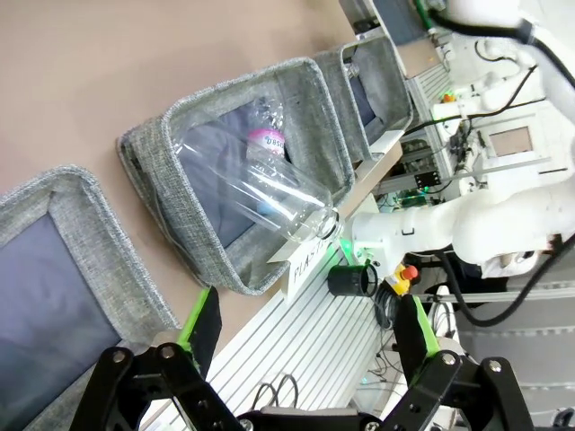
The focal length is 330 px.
<question>which is nearer, the surface at (463, 172) or the surface at (277, 69)</question>
<answer>The surface at (277, 69), by the look of it.</answer>
